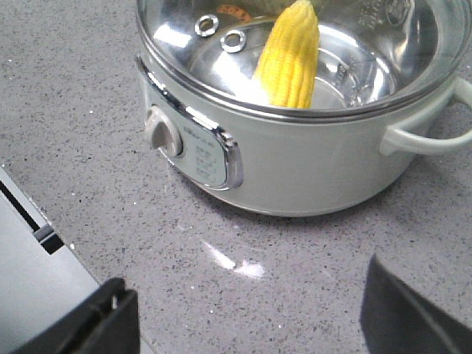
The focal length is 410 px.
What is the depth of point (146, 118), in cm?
31.1
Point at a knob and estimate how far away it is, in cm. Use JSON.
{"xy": [161, 134], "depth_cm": 29.7}
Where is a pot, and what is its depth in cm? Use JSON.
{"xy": [269, 159], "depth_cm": 26.6}
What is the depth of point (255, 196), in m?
0.30
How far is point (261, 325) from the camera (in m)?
0.31
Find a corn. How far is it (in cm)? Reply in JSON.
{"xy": [286, 70], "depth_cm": 32.0}
